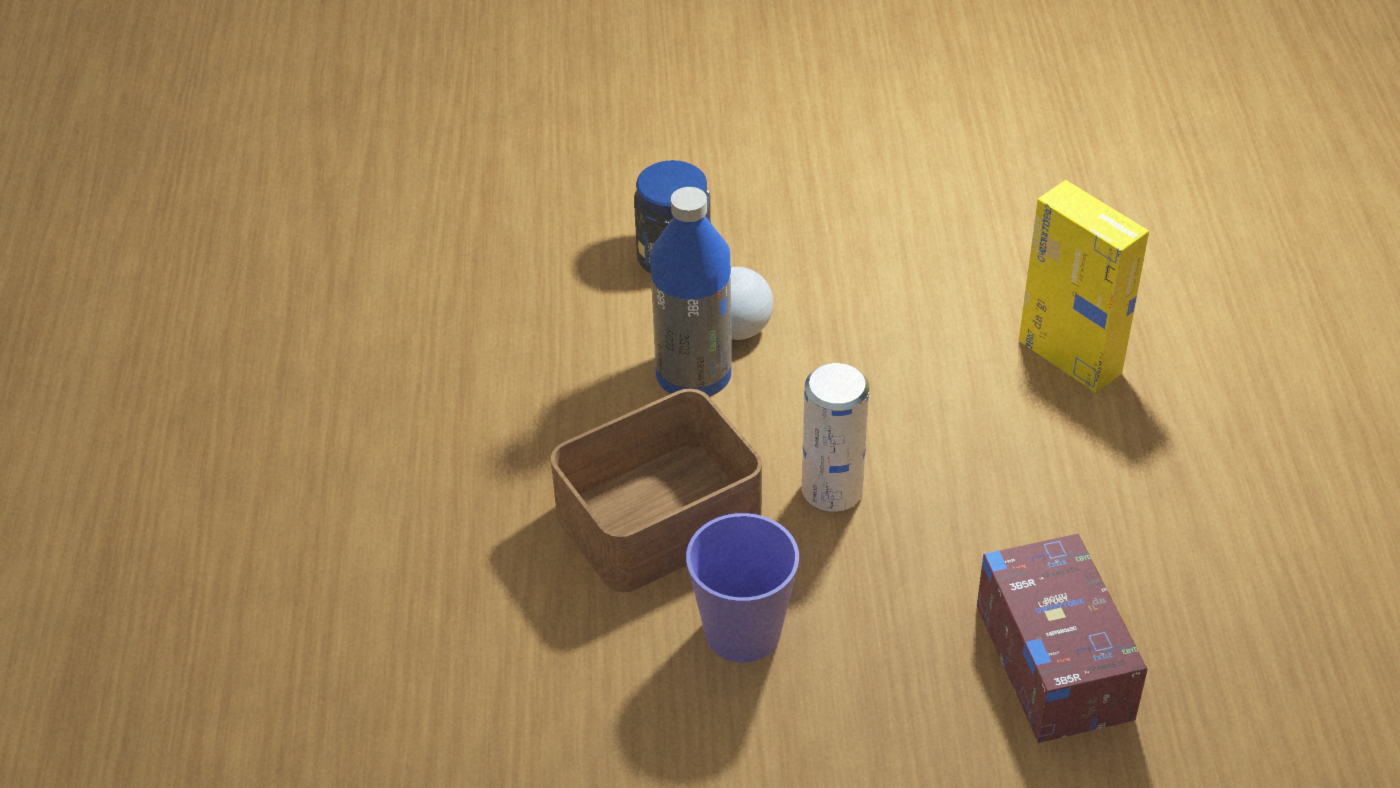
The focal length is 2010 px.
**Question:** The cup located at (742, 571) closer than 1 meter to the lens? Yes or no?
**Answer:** no

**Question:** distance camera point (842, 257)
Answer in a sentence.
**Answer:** It's about 1.94 meters away.

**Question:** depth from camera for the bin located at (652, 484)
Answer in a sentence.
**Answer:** The depth is 1.74 meters.

